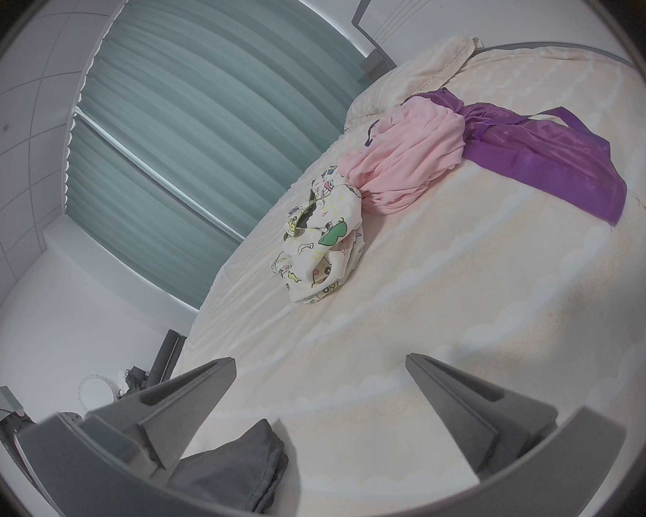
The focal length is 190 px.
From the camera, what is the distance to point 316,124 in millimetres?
1230

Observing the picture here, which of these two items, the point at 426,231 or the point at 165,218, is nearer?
the point at 426,231

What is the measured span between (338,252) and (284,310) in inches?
6.10

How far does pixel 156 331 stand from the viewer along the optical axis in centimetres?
185.1

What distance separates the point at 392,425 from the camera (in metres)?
0.102

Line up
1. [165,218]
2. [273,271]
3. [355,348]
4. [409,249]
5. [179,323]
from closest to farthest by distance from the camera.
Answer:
[355,348]
[409,249]
[273,271]
[165,218]
[179,323]

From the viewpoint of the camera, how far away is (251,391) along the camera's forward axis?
24.0cm

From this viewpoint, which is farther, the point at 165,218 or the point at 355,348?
the point at 165,218

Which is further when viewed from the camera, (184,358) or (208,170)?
(208,170)

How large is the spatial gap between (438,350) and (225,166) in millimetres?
1721

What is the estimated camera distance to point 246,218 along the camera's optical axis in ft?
5.446

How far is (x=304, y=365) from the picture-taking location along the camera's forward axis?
0.201 m

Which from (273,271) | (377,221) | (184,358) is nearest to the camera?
(377,221)

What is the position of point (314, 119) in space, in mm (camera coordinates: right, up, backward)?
(-55, 1020, -1204)

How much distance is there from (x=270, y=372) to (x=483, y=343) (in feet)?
0.823

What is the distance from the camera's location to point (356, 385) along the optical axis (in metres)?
0.144

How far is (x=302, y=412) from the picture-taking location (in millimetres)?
160

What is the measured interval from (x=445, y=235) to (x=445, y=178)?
9.1cm

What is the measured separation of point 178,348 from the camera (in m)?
1.894

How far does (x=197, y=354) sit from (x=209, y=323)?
14.4cm

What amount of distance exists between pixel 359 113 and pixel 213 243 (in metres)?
1.755

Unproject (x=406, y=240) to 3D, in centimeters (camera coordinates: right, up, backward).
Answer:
(9.3, 2.1, -20.1)

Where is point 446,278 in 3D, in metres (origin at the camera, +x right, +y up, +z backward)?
(0.103, -0.016, -0.142)
